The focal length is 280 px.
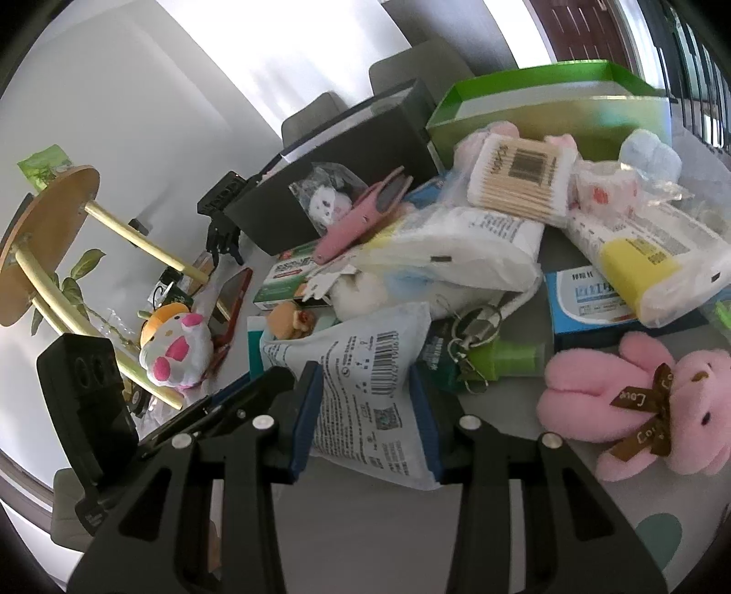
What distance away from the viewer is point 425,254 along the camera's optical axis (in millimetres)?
137

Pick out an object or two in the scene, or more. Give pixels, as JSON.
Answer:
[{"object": "round wooden side table", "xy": [50, 238]}, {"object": "leafy plant", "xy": [77, 273]}]

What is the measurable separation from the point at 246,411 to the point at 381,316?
0.087 metres

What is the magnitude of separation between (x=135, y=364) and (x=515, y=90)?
27.18 inches

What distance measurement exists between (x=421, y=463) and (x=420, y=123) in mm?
289

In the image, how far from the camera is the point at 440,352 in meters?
0.149

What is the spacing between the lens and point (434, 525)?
10.9 centimetres

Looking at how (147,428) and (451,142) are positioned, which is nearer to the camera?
(451,142)

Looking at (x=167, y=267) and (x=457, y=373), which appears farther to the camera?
(x=167, y=267)

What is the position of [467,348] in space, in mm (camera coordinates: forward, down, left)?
(138, 27, -52)

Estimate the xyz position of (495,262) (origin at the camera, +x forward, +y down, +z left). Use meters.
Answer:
(0.115, -0.015, -0.057)

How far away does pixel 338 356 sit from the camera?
0.131 meters

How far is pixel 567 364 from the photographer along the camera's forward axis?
0.108 m

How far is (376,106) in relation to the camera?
14.62 inches

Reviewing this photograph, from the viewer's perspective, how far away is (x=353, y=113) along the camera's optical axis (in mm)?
403

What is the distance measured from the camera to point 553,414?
0.343 feet

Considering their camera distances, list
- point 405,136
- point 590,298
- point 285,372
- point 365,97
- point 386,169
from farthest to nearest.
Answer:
1. point 365,97
2. point 386,169
3. point 405,136
4. point 285,372
5. point 590,298

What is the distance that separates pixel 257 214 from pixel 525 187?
352mm
